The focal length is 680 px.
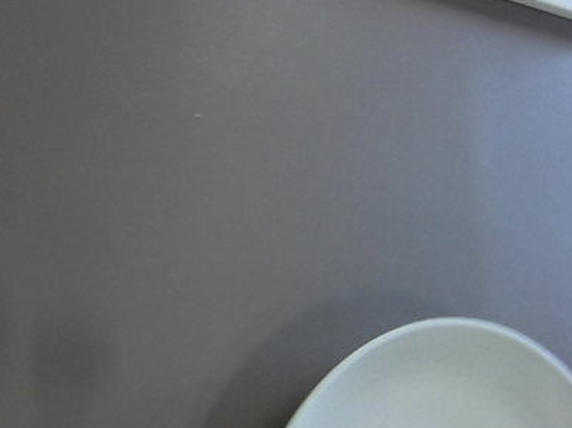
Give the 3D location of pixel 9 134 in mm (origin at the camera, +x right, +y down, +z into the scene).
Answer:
(-105, -30, 251)

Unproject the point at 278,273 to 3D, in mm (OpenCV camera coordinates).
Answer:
(-4, 25, 291)

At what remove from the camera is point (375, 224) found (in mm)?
320

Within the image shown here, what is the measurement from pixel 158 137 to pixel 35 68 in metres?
0.055

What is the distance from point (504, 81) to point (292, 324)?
19.1 centimetres

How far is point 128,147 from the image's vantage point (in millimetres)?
271

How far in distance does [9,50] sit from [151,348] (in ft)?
0.425

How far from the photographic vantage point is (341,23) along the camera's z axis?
1.099 feet

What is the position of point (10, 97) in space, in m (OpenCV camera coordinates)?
(-0.106, -0.045, 0.254)

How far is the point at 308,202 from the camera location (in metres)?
0.306

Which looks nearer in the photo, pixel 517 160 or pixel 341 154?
pixel 341 154

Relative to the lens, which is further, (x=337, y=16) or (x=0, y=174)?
(x=337, y=16)

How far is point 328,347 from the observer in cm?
29.5

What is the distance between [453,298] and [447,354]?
37mm

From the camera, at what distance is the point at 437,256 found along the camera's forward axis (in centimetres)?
33.3

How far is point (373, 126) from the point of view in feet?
1.088

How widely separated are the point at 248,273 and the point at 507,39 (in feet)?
0.702

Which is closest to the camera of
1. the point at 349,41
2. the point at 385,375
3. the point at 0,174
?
the point at 0,174

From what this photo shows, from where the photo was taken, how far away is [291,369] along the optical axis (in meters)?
0.284

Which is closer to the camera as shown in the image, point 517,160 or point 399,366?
point 399,366

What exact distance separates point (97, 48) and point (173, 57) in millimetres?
32

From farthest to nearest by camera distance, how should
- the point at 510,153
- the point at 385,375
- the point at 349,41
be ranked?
the point at 510,153 → the point at 349,41 → the point at 385,375

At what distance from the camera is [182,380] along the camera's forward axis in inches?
10.33
